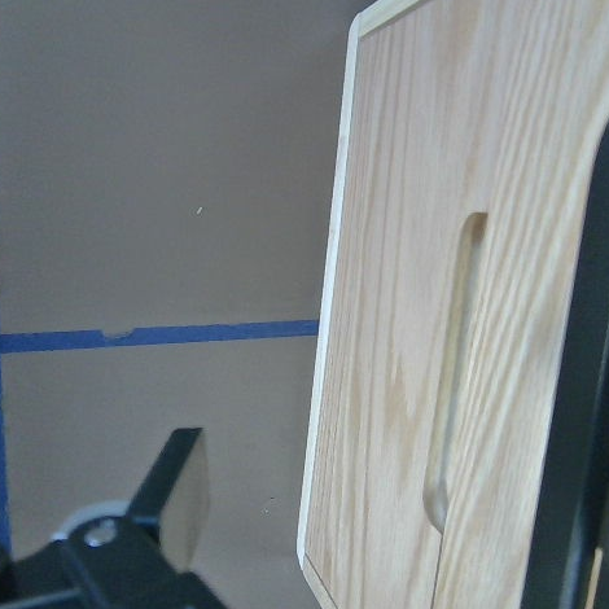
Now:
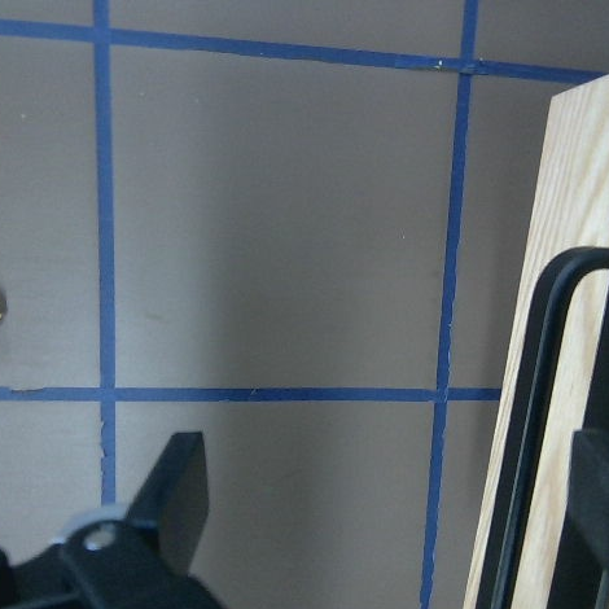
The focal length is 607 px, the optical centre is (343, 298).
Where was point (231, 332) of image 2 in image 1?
out of view
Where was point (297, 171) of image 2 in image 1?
out of view
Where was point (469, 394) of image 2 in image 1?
[35, 343]
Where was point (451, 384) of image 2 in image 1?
[3, 329]
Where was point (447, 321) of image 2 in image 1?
out of view
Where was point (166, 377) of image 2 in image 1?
out of view
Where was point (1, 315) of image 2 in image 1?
out of view
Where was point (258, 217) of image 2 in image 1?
out of view
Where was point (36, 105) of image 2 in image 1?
out of view
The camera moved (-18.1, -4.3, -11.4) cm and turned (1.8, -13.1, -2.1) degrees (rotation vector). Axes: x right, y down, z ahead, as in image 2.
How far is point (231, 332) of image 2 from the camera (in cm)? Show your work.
In image 1: out of view, so can't triangulate
Estimated depth ≈ 42.6 cm
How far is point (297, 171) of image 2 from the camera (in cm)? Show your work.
In image 1: out of view, so can't triangulate
Estimated depth ≈ 41.5 cm
